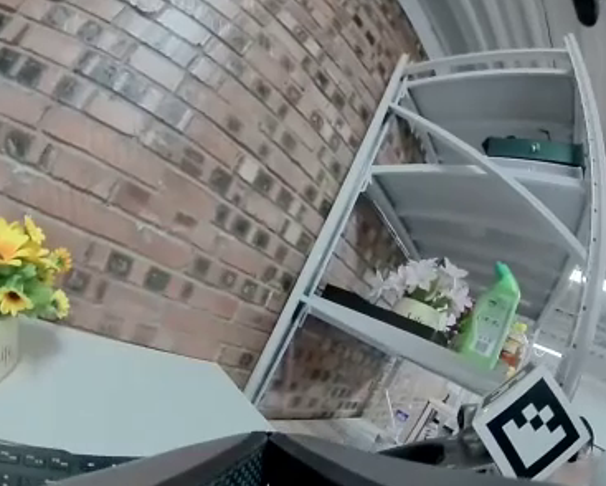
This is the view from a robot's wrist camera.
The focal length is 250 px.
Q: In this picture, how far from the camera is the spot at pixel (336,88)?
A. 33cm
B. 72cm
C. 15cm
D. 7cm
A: B
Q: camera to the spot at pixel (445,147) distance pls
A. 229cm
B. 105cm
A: B
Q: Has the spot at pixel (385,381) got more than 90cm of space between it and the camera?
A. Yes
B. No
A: A
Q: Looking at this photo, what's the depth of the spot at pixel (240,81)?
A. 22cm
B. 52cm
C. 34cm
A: B
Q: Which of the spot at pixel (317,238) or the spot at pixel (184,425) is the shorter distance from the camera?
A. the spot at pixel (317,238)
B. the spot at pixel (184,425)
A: B
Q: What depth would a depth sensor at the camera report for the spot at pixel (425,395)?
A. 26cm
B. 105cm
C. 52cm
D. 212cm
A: D
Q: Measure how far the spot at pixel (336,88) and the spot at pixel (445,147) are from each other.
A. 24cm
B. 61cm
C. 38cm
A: B
